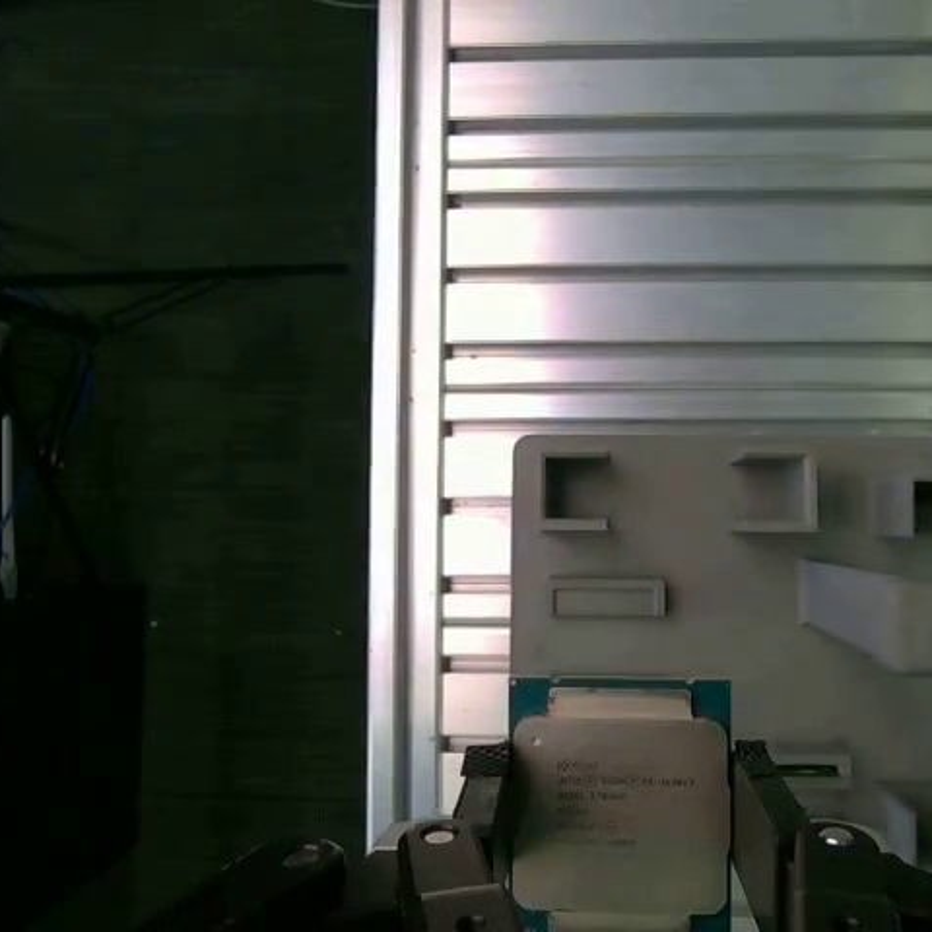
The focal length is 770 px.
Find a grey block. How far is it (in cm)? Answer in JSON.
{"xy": [915, 626], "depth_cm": 24.0}
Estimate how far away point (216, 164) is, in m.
1.297
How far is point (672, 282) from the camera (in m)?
0.396
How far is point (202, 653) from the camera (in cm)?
123.2
